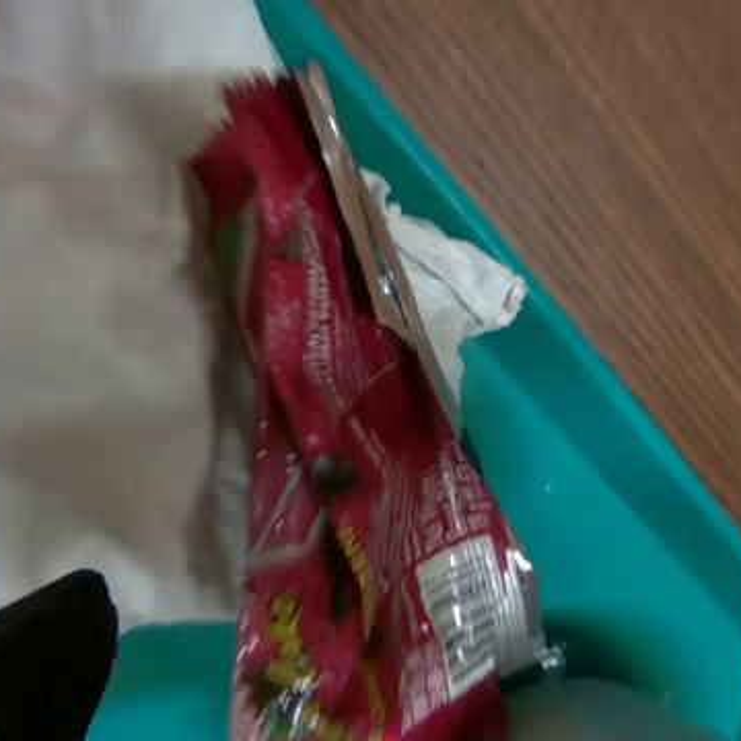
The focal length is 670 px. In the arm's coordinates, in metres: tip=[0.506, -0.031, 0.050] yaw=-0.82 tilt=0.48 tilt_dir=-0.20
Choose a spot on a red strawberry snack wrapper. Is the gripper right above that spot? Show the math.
Red strawberry snack wrapper: pixel (390, 608)
Where the gripper would land: (384, 550)
Error right in the image ≈ 0.002 m
Error up in the image ≈ -0.013 m
Image right, in the arm's axes = (cos(yaw), sin(yaw)) = (cos(-0.82), sin(-0.82)) = (0.682, -0.731)
Image up, in the arm's axes = (-sin(yaw), cos(yaw)) = (0.731, 0.682)
Move = error right × image right + error up × image up = 0.002 × (0.682, -0.731) + (-0.013) × (0.731, 0.682) = (-0.008, -0.010) m
Target = tip + move = (0.506, -0.031) + (-0.008, -0.010) = (0.498, -0.041) m
Length of the move = √((-0.008)² + (-0.010)²) = 0.013 m
Lined up (within 0.02 m)? 0.013 < 0.02, so yes
